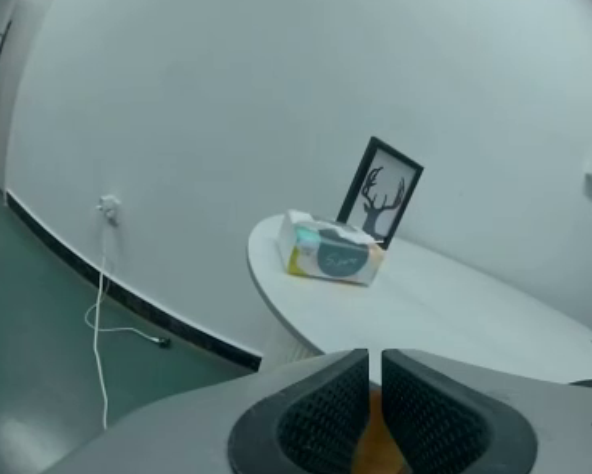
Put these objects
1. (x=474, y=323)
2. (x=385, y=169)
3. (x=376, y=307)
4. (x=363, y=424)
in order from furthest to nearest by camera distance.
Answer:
1. (x=385, y=169)
2. (x=474, y=323)
3. (x=376, y=307)
4. (x=363, y=424)

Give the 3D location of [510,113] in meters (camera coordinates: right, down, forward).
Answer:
(0.683, -0.427, 0.540)

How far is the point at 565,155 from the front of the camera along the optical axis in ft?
1.652

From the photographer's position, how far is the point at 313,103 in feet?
2.307

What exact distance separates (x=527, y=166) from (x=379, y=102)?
0.567 meters

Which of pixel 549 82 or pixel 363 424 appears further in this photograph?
pixel 549 82

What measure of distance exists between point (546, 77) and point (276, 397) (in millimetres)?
1130

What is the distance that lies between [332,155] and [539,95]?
30.89 inches

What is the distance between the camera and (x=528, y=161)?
55.8 centimetres

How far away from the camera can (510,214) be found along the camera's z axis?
61.8cm

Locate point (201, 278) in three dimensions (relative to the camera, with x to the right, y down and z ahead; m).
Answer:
(-0.364, 0.157, 0.945)

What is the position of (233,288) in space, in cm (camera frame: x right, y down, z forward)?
(-23.5, 18.8, 92.1)

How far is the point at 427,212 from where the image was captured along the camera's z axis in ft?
2.271

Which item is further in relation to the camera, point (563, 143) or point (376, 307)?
point (563, 143)

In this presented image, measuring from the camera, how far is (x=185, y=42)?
756 mm

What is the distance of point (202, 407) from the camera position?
67 millimetres

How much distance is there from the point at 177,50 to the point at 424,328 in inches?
44.25

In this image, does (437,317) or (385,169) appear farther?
(385,169)

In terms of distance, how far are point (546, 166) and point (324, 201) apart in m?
0.817

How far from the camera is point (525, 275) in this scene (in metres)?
0.646

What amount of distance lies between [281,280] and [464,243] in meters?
0.712

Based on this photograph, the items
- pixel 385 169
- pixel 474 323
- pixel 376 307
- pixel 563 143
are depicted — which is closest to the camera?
pixel 376 307

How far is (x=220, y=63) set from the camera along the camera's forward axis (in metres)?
0.744
